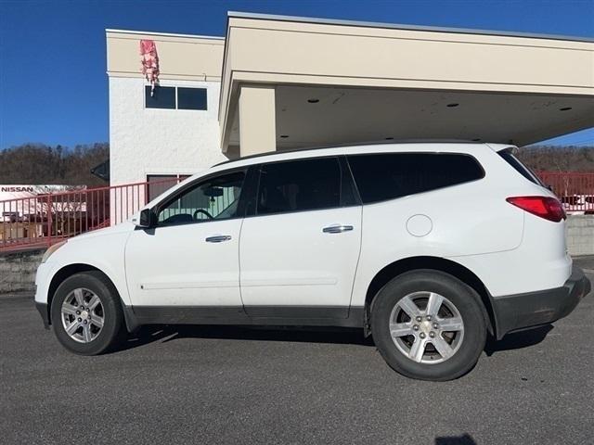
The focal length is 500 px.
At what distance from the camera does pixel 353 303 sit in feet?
13.4

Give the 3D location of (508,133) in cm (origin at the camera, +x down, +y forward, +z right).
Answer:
(-300, 1672, 707)

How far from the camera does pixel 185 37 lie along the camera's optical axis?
15.5 metres

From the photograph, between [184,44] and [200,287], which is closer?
[200,287]

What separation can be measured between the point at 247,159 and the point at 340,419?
2470mm

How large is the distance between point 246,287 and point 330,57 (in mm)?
6307

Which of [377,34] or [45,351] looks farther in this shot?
[377,34]

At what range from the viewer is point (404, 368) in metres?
3.94

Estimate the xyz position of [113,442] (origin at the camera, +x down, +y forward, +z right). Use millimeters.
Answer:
(1351, 3061, -1124)

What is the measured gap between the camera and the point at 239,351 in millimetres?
4820

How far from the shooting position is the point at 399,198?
160 inches

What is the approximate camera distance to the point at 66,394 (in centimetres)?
388

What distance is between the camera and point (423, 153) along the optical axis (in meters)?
4.19

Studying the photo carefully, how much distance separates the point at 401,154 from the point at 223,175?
5.42ft

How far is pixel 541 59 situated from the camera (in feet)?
33.7

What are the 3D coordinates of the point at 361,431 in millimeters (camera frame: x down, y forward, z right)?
(1311, 3127, 404)

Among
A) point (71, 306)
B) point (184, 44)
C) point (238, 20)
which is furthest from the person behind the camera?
point (184, 44)

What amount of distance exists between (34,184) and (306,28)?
4815cm

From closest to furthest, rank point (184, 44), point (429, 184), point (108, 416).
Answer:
point (108, 416)
point (429, 184)
point (184, 44)

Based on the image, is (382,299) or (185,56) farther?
(185,56)

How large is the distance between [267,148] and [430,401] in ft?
20.4

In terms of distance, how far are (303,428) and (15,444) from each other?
69.5 inches

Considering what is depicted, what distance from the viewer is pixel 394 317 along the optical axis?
397cm
